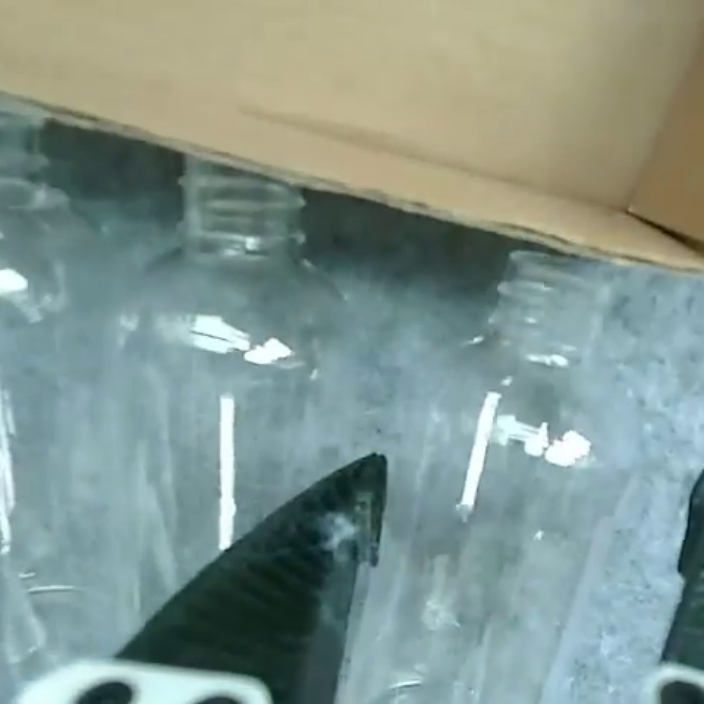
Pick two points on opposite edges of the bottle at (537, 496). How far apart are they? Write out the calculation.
Physical size ≈ 4.6 cm
Opposite edges: (409, 466), (613, 514)
Apparent size = √((613 - 409)² + (514 - 466)²) = 210 px
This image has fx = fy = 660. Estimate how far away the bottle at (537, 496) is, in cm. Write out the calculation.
Depth = focal length × physical size / apparent size = 660 × 4.6 / 210 = 14.5 cm
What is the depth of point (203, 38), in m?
0.114
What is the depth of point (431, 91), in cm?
11.6
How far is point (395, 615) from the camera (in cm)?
15.5
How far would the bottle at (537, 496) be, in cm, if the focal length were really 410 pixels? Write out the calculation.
Depth = focal length × physical size / apparent size = 410 × 4.6 / 210 = 9.0 cm
